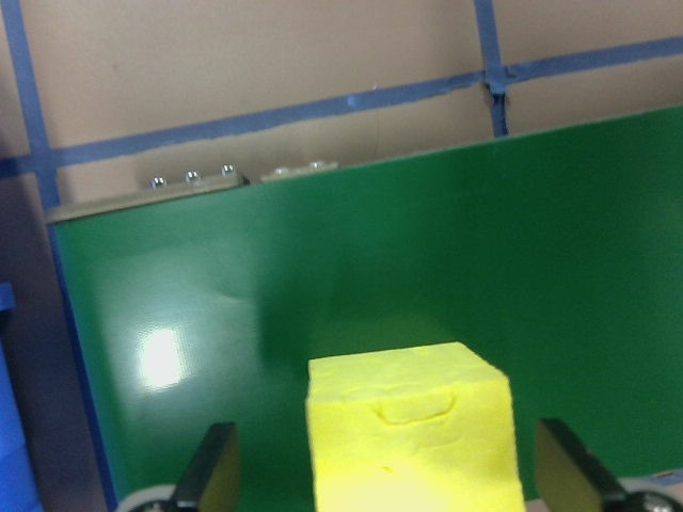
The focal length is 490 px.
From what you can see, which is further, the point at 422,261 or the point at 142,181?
the point at 142,181

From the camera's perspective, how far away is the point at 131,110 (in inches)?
10.15

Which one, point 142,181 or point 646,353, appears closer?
point 646,353

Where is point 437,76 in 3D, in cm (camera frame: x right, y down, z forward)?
(4.8, -9.5, 26.0)

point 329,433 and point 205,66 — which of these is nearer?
point 329,433

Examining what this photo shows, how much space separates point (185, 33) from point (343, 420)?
0.697 feet

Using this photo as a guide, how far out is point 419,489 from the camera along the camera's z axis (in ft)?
0.476

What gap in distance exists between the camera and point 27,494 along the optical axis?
0.258 m

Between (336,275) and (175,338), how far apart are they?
6.8 centimetres

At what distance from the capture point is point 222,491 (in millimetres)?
125

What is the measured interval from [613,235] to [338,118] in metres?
0.143

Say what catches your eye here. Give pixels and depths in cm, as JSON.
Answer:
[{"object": "yellow block", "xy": [412, 437], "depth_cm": 14.6}]

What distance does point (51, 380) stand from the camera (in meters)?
0.270

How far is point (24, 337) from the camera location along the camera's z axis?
0.267m

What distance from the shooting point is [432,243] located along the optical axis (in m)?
0.195

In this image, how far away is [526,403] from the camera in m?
0.202

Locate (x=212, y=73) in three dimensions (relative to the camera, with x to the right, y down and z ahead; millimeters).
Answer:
(-69, -96, 257)

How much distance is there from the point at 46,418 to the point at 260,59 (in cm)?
22.7
